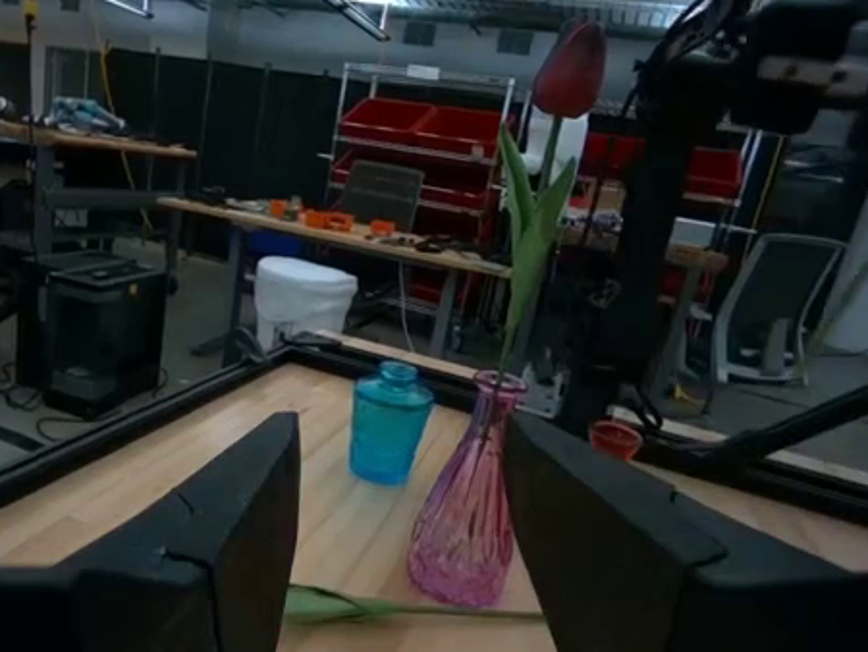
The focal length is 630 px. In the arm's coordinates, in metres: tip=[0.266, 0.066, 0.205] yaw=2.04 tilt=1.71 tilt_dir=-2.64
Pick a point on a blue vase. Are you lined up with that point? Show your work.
Blue vase: at (390, 425)
Going straight down, the gripper lands: below the picture
Gap right in the picture ≈ 0.047 m
Gap up in the picture ≈ 0.391 m
Picture right, in the arm's axes = (cos(yaw), sin(yaw)) = (cos(2.04), sin(2.04)) = (-0.452, 0.892)
Picture up, in the arm's axes = (-sin(yaw), cos(yaw)) = (-0.892, -0.452)
Move = gap right × picture right + gap up × picture up = 0.047 × (-0.452, 0.892) + 0.391 × (-0.892, -0.452) = (-0.370, -0.135) m
New position = tip + move = (0.266, 0.066) + (-0.370, -0.135) = (-0.104, -0.069) m
Length of the move = √((-0.370)² + (-0.135)²) = 0.394 m
Lined up (within 0.02 m)? 0.394 ≥ 0.02, so no
